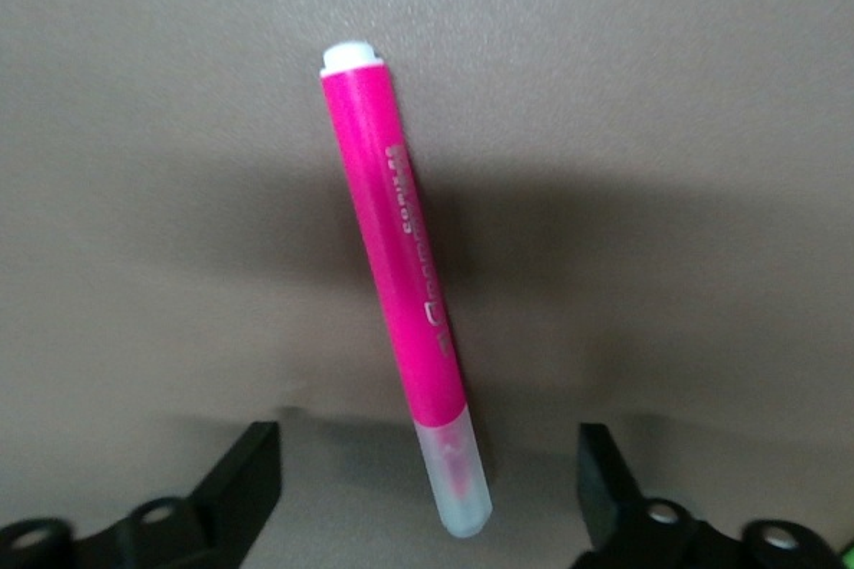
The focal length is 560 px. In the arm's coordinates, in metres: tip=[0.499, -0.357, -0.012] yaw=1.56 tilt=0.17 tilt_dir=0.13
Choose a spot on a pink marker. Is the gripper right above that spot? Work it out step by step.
Pink marker: pixel (403, 296)
Where the gripper would land: (429, 440)
Offset right in the image ≈ -0.005 m
Offset up in the image ≈ 0.050 m
Image right, in the arm's axes = (cos(yaw), sin(yaw)) = (cos(1.56), sin(1.56)) = (0.011, 1.000)
Image up, in the arm's axes = (-sin(yaw), cos(yaw)) = (-1.000, 0.011)
Move = offset right · image right + offset up · image up = -0.005 · (0.011, 1.000) + 0.050 · (-1.000, 0.011) = (-0.050, -0.004) m
New position = tip + move = (0.499, -0.357) + (-0.050, -0.004) = (0.449, -0.361) m
Length of the move = √((-0.050)² + (-0.004)²) = 0.050 m
Lined up (within 0.02 m)? 0.050 ≥ 0.02, so no
